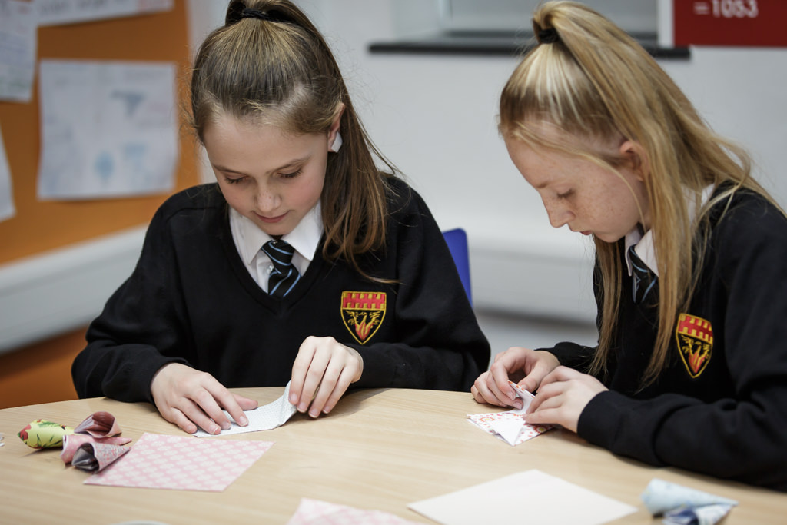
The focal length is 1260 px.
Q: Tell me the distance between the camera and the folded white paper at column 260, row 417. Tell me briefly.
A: About 1.46 meters.
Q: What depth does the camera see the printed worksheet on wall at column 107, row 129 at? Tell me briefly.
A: Somewhere near 2.69 meters.
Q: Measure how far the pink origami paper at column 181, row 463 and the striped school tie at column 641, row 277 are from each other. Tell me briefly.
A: I get 0.56 meters.
